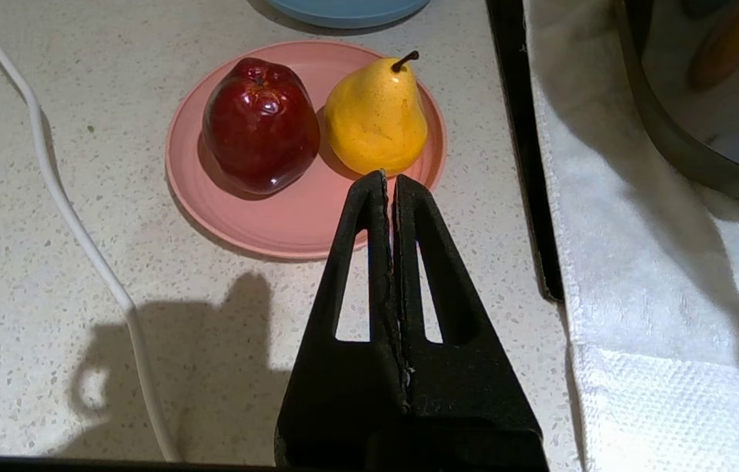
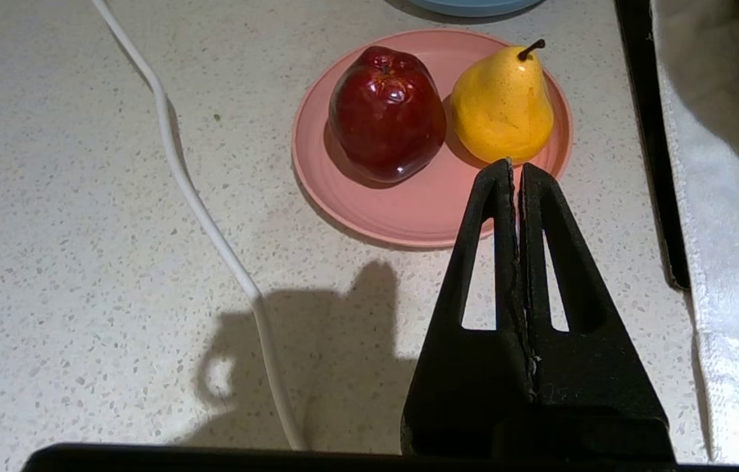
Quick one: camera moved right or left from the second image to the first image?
Right
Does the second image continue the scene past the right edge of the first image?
No
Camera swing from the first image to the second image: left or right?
Left
